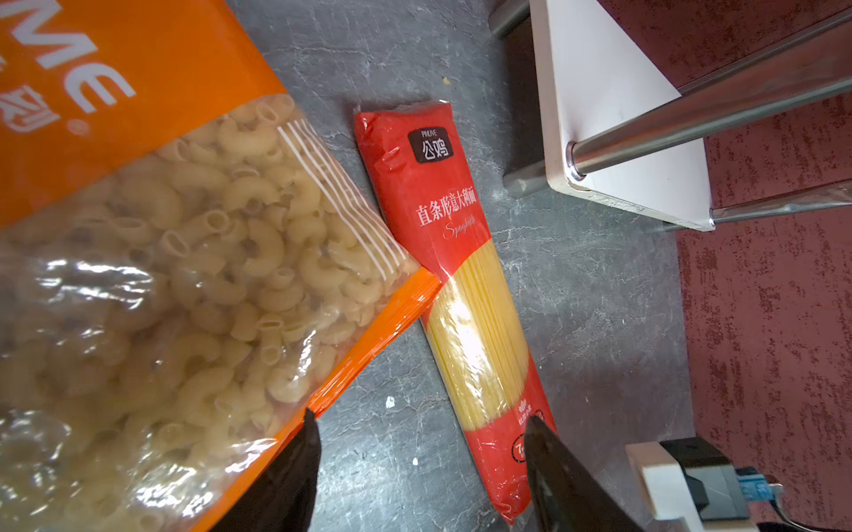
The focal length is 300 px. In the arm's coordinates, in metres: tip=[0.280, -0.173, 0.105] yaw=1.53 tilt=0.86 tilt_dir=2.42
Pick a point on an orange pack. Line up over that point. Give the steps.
Orange pack: pixel (211, 281)
Spot straight below the gripper: (335, 392)
Error right in the image ≈ -0.057 m
Error up in the image ≈ 0.048 m
Image right, in the arm's axes = (cos(yaw), sin(yaw)) = (cos(1.53), sin(1.53)) = (0.041, 0.999)
Image up, in the arm's axes = (-sin(yaw), cos(yaw)) = (-0.999, 0.041)
Move = error right * image right + error up * image up = -0.057 * (0.041, 0.999) + 0.048 * (-0.999, 0.041) = (-0.050, -0.055) m
New position = tip + move = (0.280, -0.173) + (-0.050, -0.055) = (0.230, -0.228) m
Length of the move = sqrt((-0.050)^2 + (-0.055)^2) = 0.074 m
Already lined up (within 0.02 m)? 0.074 >= 0.02, so no
